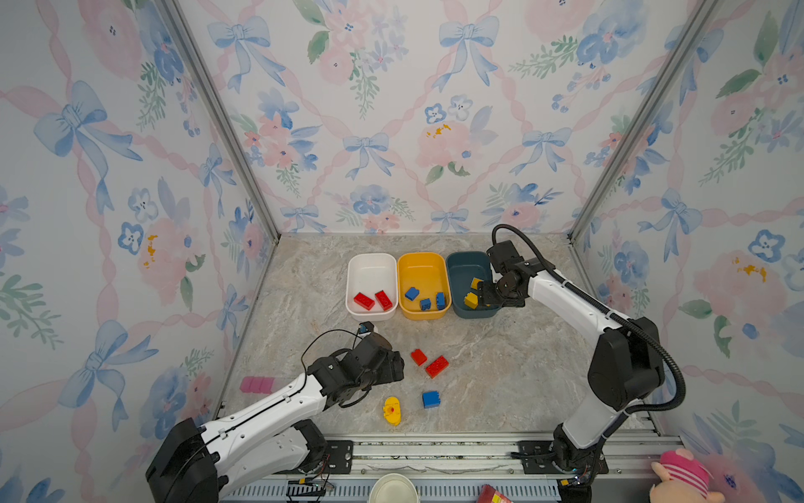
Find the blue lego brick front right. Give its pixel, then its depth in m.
(413, 292), 1.049 m
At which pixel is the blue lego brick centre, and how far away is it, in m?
(431, 399), 0.843 m
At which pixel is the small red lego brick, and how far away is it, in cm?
(419, 358), 91.3 cm
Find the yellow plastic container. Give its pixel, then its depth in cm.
(424, 286), 106.2 cm
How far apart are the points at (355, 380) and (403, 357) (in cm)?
32.9
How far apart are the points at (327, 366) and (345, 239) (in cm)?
70.4
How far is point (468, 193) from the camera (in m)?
1.125
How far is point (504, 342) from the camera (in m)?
0.952
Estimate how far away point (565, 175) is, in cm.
106.4
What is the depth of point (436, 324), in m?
0.989
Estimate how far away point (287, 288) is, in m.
1.075
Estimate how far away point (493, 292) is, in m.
0.813
